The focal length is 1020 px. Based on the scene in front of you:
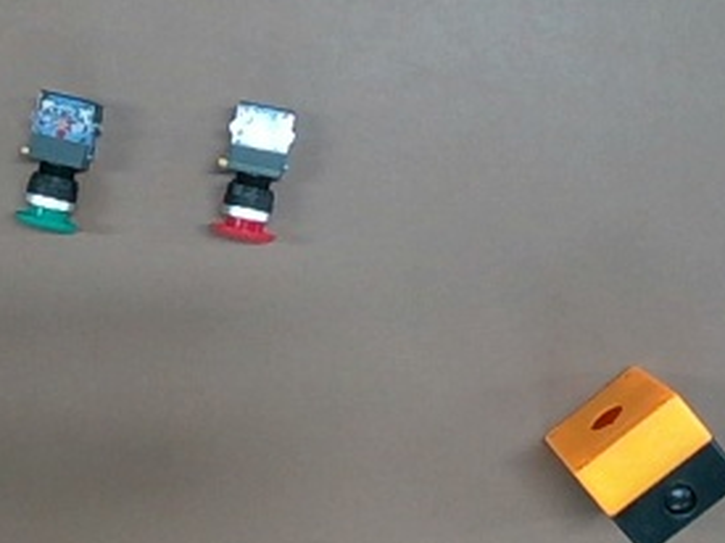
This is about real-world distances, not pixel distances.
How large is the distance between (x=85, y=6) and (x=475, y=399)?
335mm

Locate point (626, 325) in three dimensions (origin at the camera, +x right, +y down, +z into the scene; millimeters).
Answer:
(161, 34, 641)

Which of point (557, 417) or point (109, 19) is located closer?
point (109, 19)

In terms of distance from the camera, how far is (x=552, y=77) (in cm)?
61.8

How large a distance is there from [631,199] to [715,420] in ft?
0.494

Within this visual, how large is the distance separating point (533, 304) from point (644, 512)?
0.454 ft

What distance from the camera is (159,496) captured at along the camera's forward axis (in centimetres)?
63.8

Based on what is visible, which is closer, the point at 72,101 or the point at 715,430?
the point at 72,101

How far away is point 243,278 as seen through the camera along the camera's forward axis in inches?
24.52

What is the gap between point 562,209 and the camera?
24.77 inches

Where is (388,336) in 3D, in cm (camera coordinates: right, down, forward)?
(1.5, 4.0, 63.3)

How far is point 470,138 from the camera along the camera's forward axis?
24.40 inches

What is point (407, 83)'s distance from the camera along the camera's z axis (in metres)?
0.613

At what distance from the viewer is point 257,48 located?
0.605 meters

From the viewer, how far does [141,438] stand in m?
0.633

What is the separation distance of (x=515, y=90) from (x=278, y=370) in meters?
0.221

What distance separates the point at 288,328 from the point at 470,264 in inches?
4.62

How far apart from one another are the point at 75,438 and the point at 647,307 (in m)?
0.365

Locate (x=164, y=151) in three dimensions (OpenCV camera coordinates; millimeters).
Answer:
(-119, -72, 609)

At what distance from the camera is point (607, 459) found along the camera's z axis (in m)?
0.576

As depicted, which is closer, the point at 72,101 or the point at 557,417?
the point at 72,101
